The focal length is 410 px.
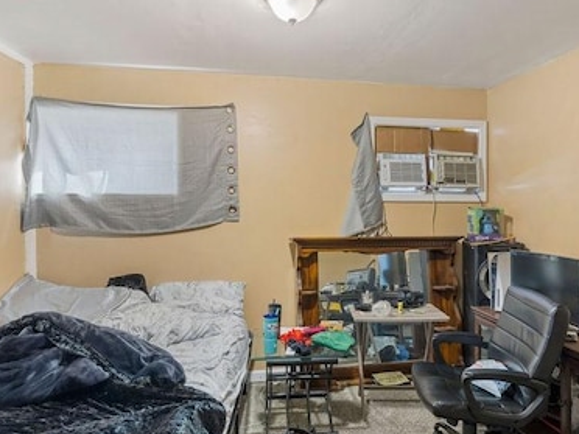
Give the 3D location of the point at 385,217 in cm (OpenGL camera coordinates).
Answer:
(86, 0, -360)

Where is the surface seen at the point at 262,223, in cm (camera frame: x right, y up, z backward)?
(-22, -5, -350)

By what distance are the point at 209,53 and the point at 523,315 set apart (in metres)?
2.67

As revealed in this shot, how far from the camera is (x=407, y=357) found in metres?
3.51

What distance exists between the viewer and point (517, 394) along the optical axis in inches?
85.2

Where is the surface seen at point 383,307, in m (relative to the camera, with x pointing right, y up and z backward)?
(0.73, -0.68, -3.11)

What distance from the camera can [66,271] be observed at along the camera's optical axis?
332 centimetres

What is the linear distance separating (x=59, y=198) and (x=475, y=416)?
125 inches

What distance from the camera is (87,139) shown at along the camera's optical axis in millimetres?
3274

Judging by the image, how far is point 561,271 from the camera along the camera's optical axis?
2.44 m

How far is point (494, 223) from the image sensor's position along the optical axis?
3.43 m

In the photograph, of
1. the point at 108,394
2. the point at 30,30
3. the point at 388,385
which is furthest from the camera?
the point at 388,385

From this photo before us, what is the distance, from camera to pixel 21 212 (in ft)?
10.5

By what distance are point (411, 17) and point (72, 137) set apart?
8.60ft

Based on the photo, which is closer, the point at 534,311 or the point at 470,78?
the point at 534,311

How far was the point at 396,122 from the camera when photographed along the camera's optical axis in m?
3.62

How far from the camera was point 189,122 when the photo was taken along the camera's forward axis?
133 inches

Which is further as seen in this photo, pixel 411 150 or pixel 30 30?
pixel 411 150

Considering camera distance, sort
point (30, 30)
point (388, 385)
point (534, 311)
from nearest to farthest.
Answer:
point (534, 311) → point (30, 30) → point (388, 385)

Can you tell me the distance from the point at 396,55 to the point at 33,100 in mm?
2768

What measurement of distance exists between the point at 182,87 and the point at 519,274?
2938 millimetres

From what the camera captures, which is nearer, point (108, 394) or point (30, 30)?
point (108, 394)

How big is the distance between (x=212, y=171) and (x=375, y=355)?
2.08m
